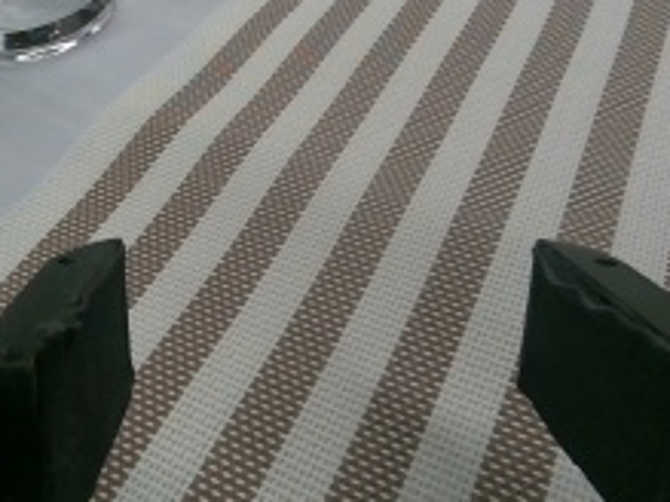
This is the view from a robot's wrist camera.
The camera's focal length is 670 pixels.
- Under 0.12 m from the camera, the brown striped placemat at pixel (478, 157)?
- No
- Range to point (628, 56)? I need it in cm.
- 20.2 cm
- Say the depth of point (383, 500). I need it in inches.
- 4.7 in
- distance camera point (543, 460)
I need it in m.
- 0.124 m
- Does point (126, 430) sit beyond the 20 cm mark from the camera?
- No
